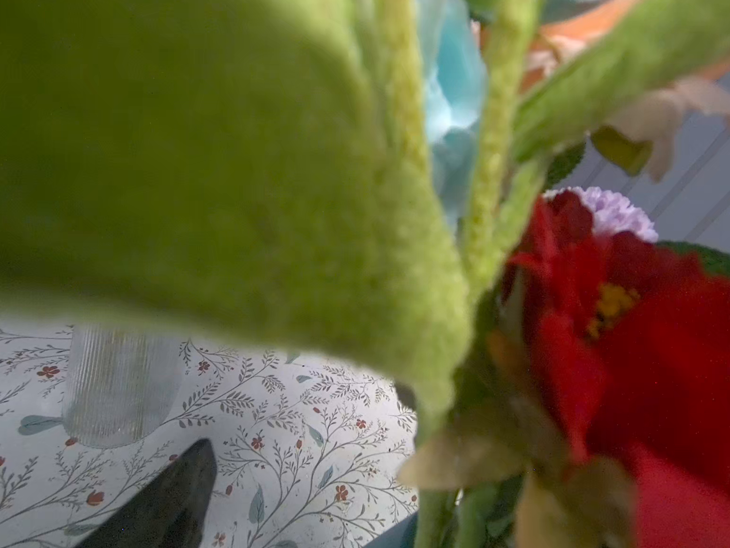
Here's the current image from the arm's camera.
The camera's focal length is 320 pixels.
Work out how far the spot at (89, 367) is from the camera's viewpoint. 26.4 centimetres
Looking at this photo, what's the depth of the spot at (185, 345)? 41.1 centimetres
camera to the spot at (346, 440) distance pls 40.6 centimetres
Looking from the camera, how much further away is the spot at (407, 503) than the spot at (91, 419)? 10.1 centimetres
